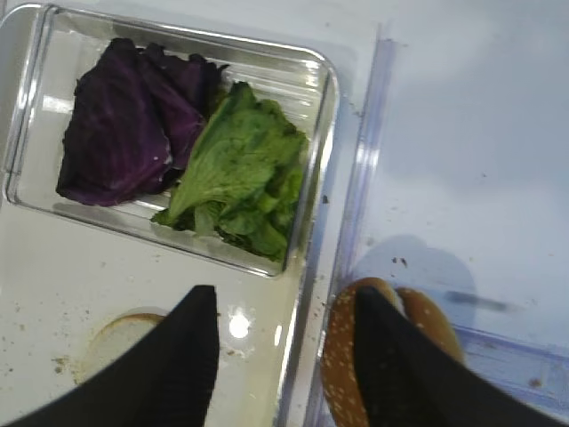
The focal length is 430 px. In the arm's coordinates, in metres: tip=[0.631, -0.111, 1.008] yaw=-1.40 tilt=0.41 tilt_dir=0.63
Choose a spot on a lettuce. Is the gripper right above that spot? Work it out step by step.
Lettuce: pixel (241, 170)
Going straight down, the gripper lands at: (333, 244)
Error right in the image: about -0.056 m
Error up in the image: about 0.049 m
Image right, in the arm's axes = (cos(yaw), sin(yaw)) = (cos(-1.40), sin(-1.40)) = (0.170, -0.985)
Image up, in the arm's axes = (-sin(yaw), cos(yaw)) = (0.985, 0.170)
Move = error right * image right + error up * image up = -0.056 * (0.170, -0.985) + 0.049 * (0.985, 0.170) = (0.039, 0.063) m
Goal = tip + move = (0.631, -0.111) + (0.039, 0.063) = (0.670, -0.048) m
Length of the move = sqrt(0.039^2 + 0.063^2) = 0.074 m
Lined up (within 0.02 m)? 0.074 >= 0.02, so no
